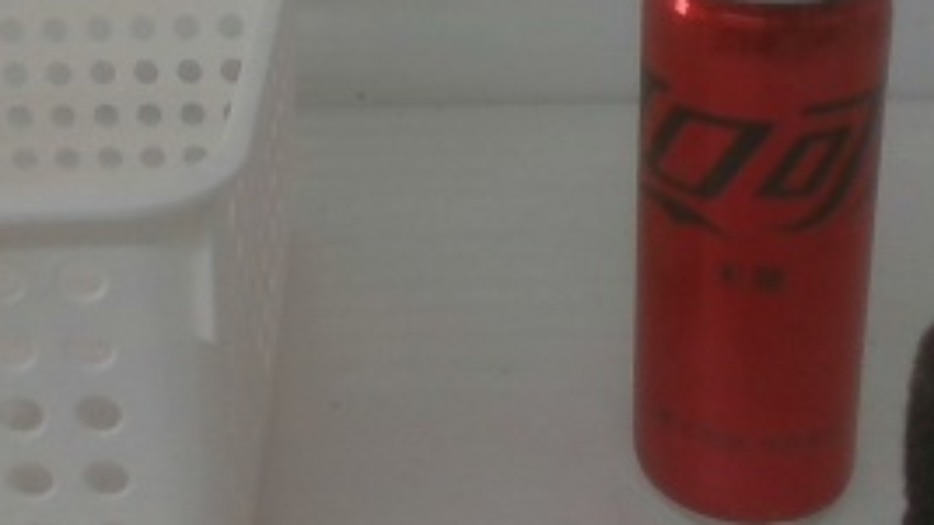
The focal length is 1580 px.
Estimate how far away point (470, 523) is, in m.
0.421
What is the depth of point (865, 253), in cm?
37.3
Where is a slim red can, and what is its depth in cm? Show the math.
Pixel: (760, 218)
Edge pixels: (639, 215), (874, 222)
Size in the image = √((874 - 639)² + (222 - 215)²) = 235 px
Actual size ≈ 5.3 cm
Distance from the camera = focal length × actual size / size in the image = 1580 × 5.3 / 235 = 35.6 cm
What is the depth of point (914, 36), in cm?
63.9
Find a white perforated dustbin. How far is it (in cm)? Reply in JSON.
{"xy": [78, 78], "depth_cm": 54.8}
